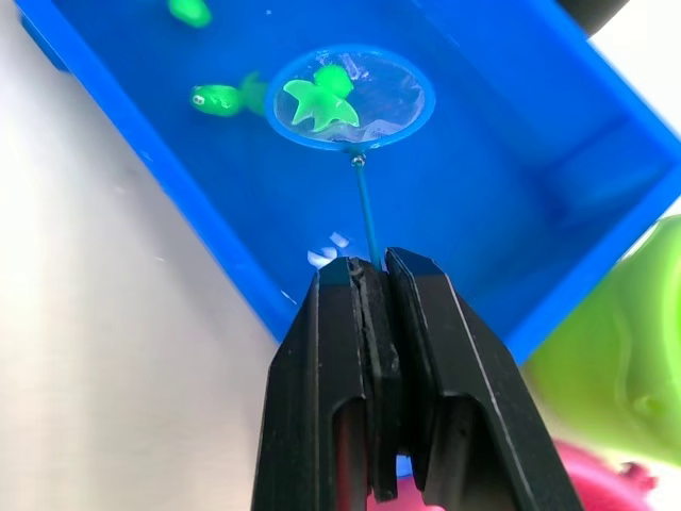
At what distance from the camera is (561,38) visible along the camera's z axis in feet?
0.744

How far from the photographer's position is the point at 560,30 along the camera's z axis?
225mm

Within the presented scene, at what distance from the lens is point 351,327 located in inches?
2.51

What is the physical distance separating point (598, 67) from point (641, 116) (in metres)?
0.035

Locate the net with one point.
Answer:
(350, 97)

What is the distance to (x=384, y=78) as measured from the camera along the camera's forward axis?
7.24 inches

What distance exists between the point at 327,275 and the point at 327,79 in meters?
0.135

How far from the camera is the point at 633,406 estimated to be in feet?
0.609

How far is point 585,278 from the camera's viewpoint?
189mm

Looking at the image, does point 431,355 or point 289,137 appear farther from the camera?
point 289,137

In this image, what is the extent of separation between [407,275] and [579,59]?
0.731 feet

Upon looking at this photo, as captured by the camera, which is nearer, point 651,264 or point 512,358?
point 512,358

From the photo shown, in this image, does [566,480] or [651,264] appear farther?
[651,264]

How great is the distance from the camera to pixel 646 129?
0.721 ft

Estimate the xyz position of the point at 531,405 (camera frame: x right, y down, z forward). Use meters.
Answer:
(0.026, 0.021, 0.057)

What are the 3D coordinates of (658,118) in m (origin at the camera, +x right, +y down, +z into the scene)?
(0.167, -0.070, 0.217)

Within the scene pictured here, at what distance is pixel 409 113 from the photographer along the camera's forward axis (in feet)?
0.582

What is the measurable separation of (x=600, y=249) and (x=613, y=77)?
9.8cm
